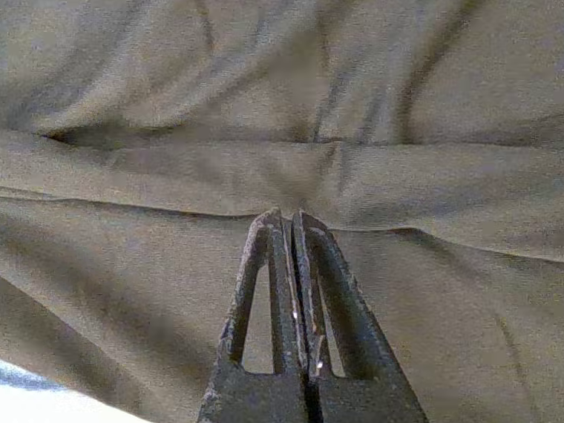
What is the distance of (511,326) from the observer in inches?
5.80

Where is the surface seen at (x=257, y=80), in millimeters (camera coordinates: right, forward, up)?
(-8, 155, 42)

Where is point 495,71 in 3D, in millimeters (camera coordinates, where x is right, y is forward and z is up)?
(62, 144, 40)

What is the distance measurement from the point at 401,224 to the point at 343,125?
3.7 cm

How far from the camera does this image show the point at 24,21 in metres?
0.166

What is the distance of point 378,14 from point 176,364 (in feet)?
0.445

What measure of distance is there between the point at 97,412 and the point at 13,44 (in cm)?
14.7

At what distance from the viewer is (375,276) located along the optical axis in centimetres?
15.4

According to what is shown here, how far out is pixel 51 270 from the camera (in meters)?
0.177

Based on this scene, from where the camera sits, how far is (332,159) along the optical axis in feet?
0.504

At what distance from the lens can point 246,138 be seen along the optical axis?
0.161 meters

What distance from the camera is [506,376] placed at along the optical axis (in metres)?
0.149

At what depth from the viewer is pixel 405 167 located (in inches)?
5.77

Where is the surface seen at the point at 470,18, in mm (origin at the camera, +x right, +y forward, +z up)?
(54, 142, 55)

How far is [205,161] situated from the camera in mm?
159

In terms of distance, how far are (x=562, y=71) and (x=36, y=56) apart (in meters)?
0.171

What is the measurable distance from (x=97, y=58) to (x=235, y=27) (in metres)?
0.051

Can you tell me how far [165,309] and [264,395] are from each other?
0.344ft
